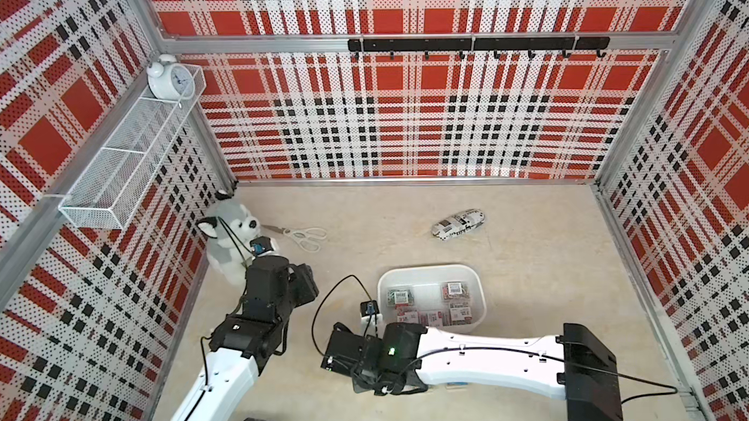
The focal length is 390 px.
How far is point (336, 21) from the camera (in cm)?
89.4
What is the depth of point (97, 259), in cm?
73.7
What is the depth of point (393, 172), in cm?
128.4
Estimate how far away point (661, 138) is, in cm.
101.3
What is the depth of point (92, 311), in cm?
72.3
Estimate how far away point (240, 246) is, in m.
0.694
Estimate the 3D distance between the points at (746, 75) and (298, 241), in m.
1.061
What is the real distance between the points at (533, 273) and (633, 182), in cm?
41.7
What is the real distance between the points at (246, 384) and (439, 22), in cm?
82.1
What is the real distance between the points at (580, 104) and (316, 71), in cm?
71.5
